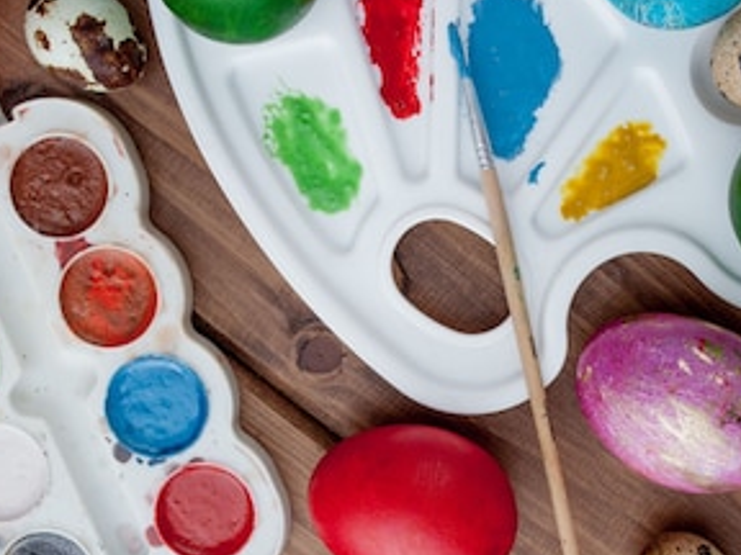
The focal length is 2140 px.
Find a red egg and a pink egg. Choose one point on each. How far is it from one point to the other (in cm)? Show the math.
Red egg: pixel (412, 510), depth ≈ 54.6 cm
Pink egg: pixel (683, 402), depth ≈ 54.5 cm
Difference in the image plane ≈ 7.4 cm
Depth difference = 54.6 − 54.5 = 0.1 cm
Distance = √(difference in the image plane² + depth difference²) = √(7.4² + 0.1²) = 7.4 cm
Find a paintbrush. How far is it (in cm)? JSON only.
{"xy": [528, 345], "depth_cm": 56.2}
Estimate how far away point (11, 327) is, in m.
0.57
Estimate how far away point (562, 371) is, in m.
0.58
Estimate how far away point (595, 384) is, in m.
0.56
